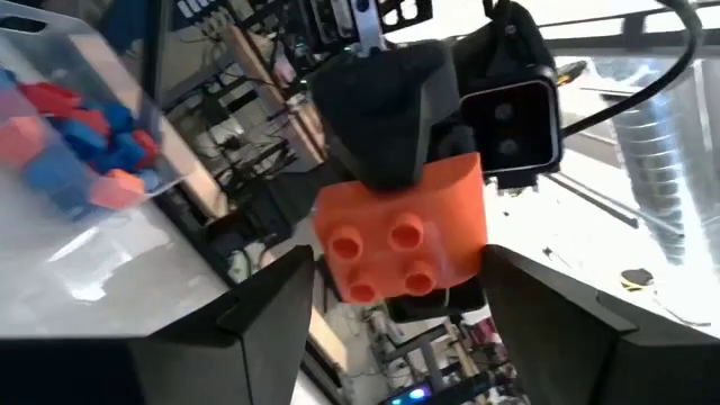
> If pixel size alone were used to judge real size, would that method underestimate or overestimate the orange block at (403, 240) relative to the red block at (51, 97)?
overestimate
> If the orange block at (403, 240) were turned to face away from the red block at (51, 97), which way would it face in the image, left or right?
right
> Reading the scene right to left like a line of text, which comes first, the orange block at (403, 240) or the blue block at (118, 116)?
the orange block
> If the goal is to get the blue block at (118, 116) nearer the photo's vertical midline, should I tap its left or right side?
left
